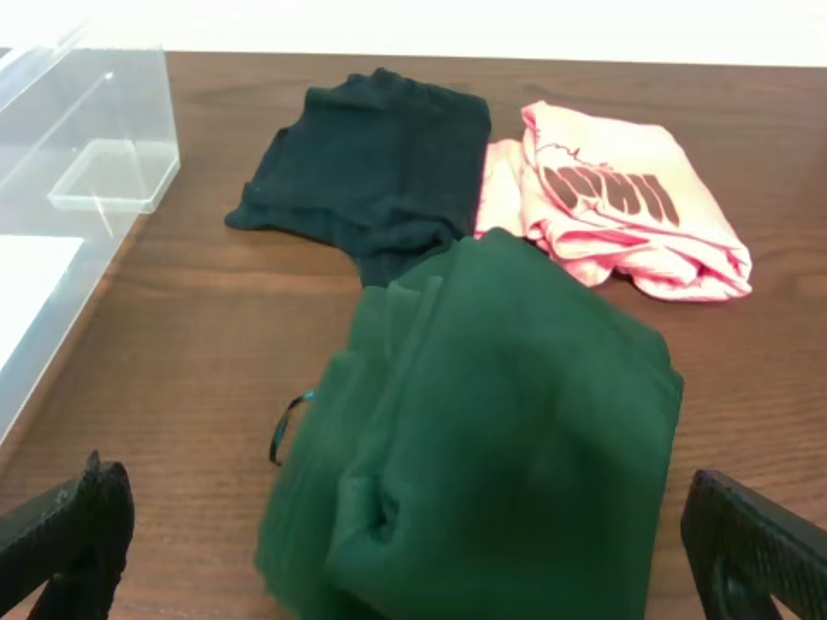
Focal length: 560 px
What's the move from fingertips to the container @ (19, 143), per gripper axis (centimeters)? Just the number. Count right and down and forward as positive. (-16.0, -3.8, +16.2)
What distance along the pointing axis separates the jaws from the green garment @ (464, 507) (centimeters)? Just the number. 5.7
gripper to the pink garment @ (593, 190): go left or go right? right
How much more must the gripper move forward for its fingers to be level with the black garment @ (364, 183) (centimeters)? Just the number. 29.3
The green garment @ (464, 507) on the left side of the tool? No.
Must the jaws be moved left so they line up with the black garment @ (364, 183)? Yes.
